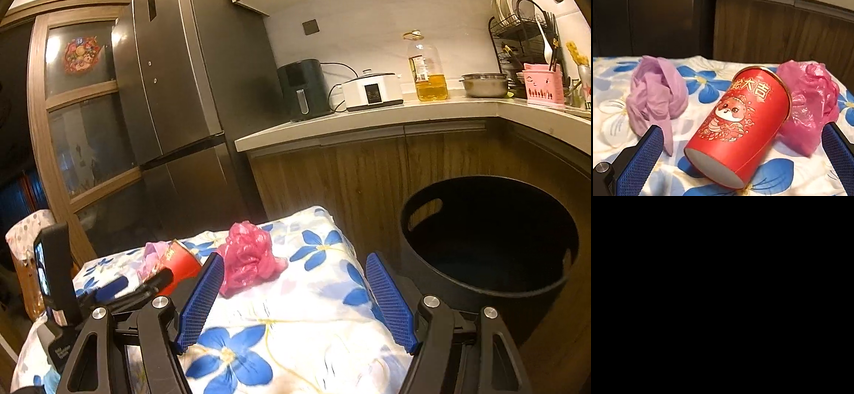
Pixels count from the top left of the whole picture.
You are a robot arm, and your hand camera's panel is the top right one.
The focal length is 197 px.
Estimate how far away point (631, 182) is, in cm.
6.6
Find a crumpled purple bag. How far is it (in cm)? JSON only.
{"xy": [656, 94], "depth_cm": 18.9}
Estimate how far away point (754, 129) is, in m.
0.13
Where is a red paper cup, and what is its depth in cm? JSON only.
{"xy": [742, 128], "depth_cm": 12.6}
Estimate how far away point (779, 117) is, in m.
0.15
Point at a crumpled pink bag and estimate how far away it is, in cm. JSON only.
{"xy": [810, 105], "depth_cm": 18.8}
